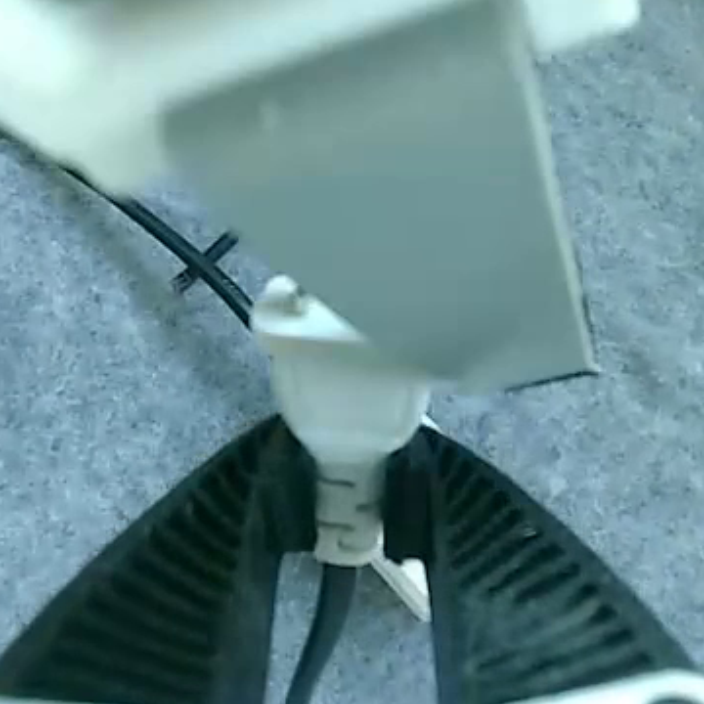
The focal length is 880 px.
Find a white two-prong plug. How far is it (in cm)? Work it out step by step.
Pixel: (339, 397)
Edge pixels: (289, 429), (429, 390)
Apparent size = sqrt((429 - 289)^2 + (429 - 390)^2) = 145 px
Real size ≈ 1.9 cm
Depth = focal length * real size / apparent size = 880 * 1.9 / 145 = 11.5 cm
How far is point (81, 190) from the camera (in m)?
0.24
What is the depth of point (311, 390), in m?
0.11
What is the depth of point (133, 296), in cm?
22.7
